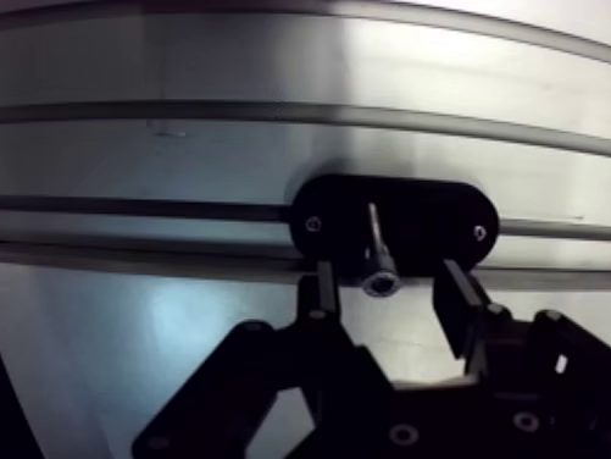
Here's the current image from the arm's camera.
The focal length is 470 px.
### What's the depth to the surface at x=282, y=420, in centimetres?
Roughly 27.2 cm from the viewpoint.

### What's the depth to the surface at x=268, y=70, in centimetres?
Roughly 19.9 cm from the viewpoint.

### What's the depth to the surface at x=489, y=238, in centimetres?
Roughly 22.1 cm from the viewpoint.

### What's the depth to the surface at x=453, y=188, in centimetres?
Roughly 21.6 cm from the viewpoint.

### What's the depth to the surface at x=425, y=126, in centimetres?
Roughly 21.3 cm from the viewpoint.

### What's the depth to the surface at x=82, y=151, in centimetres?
Roughly 21.3 cm from the viewpoint.

